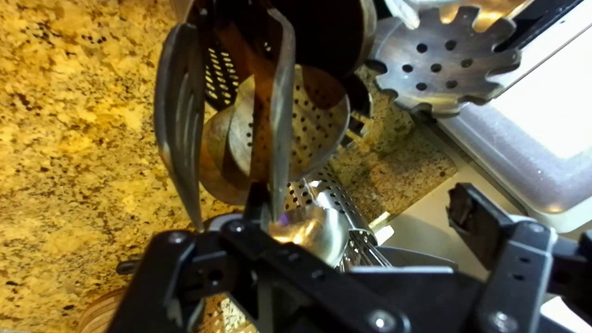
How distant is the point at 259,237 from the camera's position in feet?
0.353

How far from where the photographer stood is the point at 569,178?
0.318 metres

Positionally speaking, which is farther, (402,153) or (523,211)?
(402,153)

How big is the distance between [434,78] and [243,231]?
15.7cm

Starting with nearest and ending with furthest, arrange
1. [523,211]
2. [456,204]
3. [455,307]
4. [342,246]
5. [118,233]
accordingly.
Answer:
[455,307] → [456,204] → [342,246] → [523,211] → [118,233]

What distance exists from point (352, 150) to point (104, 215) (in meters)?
0.400

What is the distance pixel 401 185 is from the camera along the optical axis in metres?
0.569

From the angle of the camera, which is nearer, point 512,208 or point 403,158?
point 512,208

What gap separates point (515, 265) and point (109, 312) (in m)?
0.646

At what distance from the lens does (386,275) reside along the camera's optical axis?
3.70 inches

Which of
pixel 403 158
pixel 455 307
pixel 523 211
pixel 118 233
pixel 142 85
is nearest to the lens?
pixel 455 307

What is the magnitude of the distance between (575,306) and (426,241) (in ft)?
1.373

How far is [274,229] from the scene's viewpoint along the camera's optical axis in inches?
13.01

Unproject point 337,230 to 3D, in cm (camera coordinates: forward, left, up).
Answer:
(32.8, -3.8, -6.1)

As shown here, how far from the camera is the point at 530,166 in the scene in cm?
34.0

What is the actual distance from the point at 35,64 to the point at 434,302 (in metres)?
0.434

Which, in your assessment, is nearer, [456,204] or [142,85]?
[456,204]

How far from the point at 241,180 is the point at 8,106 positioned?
0.353 meters

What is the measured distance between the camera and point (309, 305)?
8.0 cm

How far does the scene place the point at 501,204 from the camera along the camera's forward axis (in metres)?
0.479

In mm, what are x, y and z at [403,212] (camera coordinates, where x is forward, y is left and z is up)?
(559, -173, -74)

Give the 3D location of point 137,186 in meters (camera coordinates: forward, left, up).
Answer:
(0.487, 0.231, -0.027)

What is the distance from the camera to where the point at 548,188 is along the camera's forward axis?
0.325 meters
